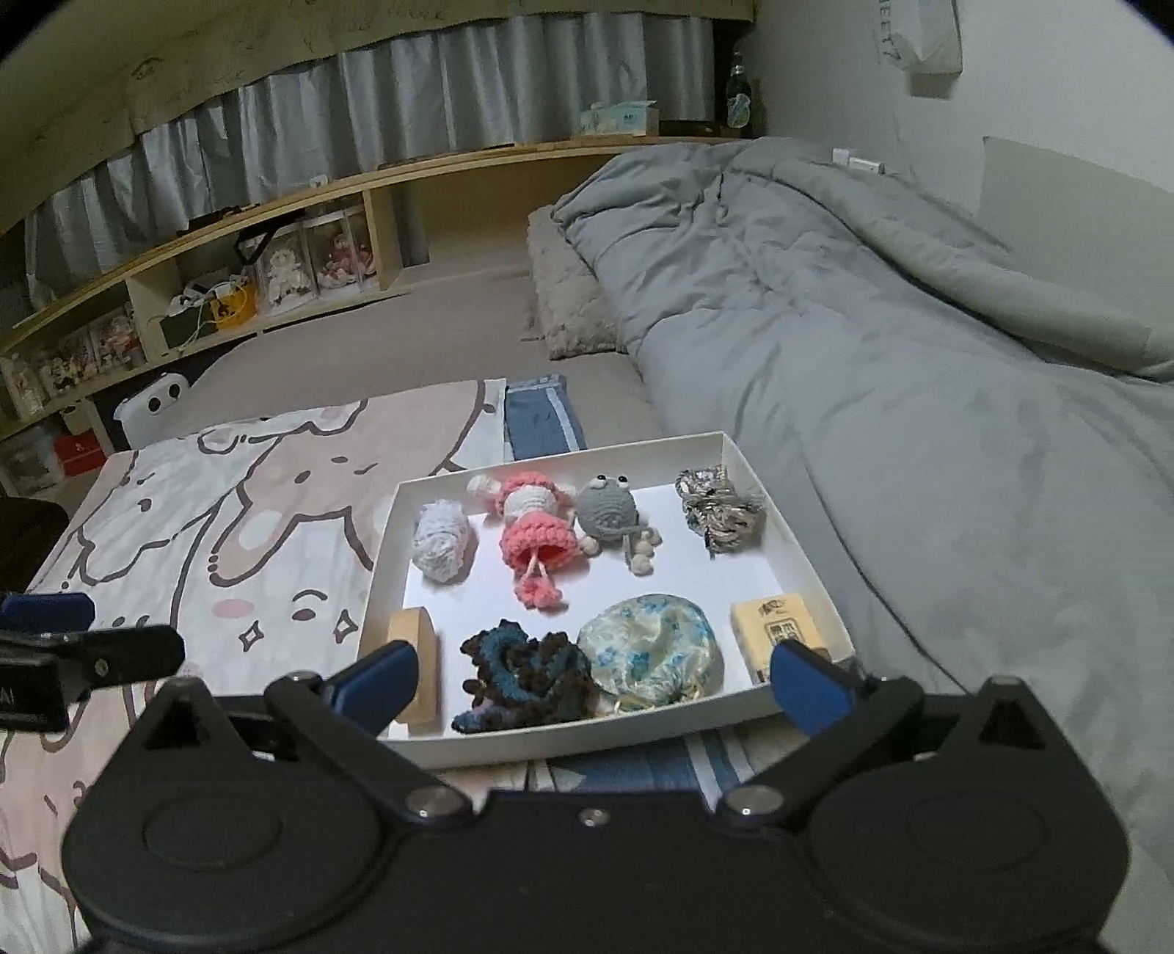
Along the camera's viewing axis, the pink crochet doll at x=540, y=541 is 418 mm out.
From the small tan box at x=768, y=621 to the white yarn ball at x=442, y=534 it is 265 mm.
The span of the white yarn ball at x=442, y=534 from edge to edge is 47 mm.
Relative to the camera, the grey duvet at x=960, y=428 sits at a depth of 335 mm.
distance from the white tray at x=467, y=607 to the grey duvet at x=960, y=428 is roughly 405 mm
